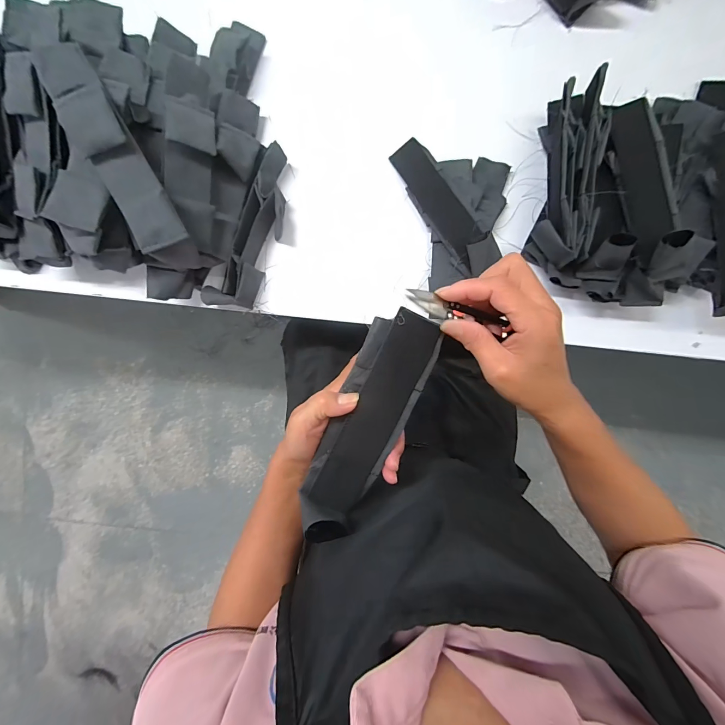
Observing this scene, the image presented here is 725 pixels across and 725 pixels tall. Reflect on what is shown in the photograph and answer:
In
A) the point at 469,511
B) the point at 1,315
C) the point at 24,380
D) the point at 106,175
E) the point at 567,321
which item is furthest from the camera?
the point at 24,380

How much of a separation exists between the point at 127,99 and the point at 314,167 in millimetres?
201

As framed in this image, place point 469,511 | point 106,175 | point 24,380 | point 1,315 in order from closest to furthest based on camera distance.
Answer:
point 469,511, point 106,175, point 1,315, point 24,380

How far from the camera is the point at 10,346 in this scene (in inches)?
52.26

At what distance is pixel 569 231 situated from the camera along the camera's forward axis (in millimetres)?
357

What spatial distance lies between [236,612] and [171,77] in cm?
53.4

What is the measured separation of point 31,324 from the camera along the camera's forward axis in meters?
1.282

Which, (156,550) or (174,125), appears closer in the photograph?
(174,125)

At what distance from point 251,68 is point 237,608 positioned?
0.599 m

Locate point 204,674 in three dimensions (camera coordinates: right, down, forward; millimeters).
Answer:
(-113, 223, 236)

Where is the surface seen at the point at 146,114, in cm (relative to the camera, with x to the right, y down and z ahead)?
(-23.0, -26.4, 35.2)

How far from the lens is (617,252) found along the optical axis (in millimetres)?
359

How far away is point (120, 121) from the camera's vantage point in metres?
0.312

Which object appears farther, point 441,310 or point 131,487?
point 131,487

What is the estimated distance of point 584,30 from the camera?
41.5 centimetres

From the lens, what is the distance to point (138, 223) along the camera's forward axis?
32.0 centimetres

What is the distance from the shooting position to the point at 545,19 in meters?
0.414

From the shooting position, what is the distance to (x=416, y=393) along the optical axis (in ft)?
0.841

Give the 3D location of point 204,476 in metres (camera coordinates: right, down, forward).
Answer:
(-0.640, 0.463, 1.340)

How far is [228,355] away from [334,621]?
1194mm

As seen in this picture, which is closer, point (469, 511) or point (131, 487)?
point (469, 511)

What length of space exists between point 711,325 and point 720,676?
0.425 metres

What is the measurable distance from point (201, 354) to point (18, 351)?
2.565ft
